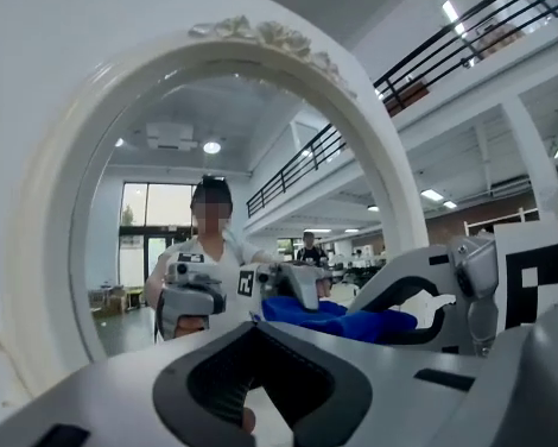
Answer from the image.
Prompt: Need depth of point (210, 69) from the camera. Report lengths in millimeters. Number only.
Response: 203

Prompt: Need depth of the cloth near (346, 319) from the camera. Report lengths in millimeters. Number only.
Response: 126

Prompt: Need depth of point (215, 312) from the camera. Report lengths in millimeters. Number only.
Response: 219

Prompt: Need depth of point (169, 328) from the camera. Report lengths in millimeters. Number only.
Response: 192

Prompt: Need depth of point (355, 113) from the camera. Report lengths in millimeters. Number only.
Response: 297

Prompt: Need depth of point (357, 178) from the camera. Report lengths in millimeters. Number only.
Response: 2744

